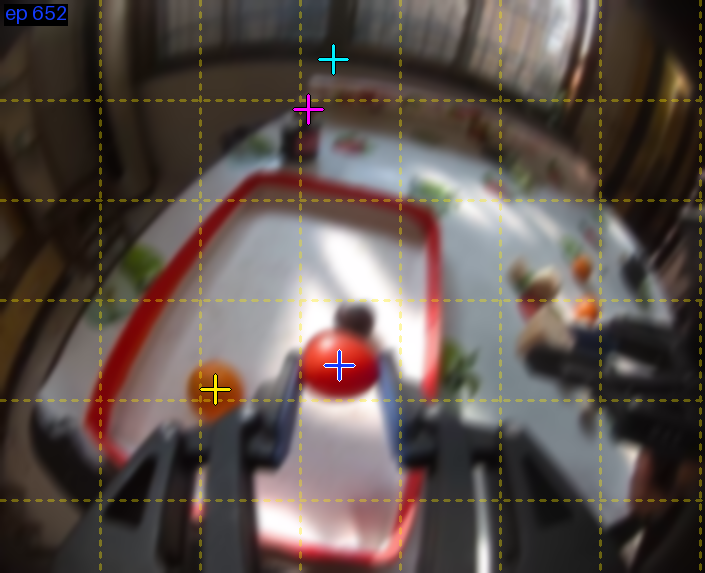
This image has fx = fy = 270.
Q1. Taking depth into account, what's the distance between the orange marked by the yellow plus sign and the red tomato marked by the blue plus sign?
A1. About 7.9 cm.

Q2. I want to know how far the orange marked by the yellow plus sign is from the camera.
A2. Somewhere near 13.4 cm.

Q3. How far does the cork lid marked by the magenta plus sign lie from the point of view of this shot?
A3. The camera is 30.5 cm from the cork lid marked by the magenta plus sign.

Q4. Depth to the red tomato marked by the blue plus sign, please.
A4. Approximately 10.6 cm.

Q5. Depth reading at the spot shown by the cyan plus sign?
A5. The camera is 97.7 cm from the spot shown by the cyan plus sign.

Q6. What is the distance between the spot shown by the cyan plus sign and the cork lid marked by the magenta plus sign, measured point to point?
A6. Around 111.2 cm, point to point.

